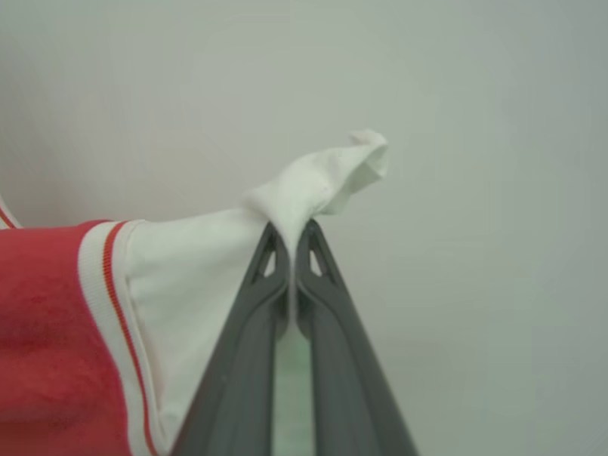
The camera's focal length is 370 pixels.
Question: is the pale wall at 562,167 closer than 0.3 meters to the camera
True or false?
Answer: True.

Question: For the log: distance between the spot at 572,257 and the pale wall at 562,167?
Answer: 0.067 meters.

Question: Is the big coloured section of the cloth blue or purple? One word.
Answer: Red

Question: What's the camera depth reading for the spot at 557,161?
Answer: 0.230 meters.

Question: What's the z-distance of the spot at 445,206 from the camera?
Answer: 0.256 meters.

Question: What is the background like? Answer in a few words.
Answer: A plain, pale grey-white surface

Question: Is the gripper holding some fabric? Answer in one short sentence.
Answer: Yes, the gripper is pinching a piece of fabric.

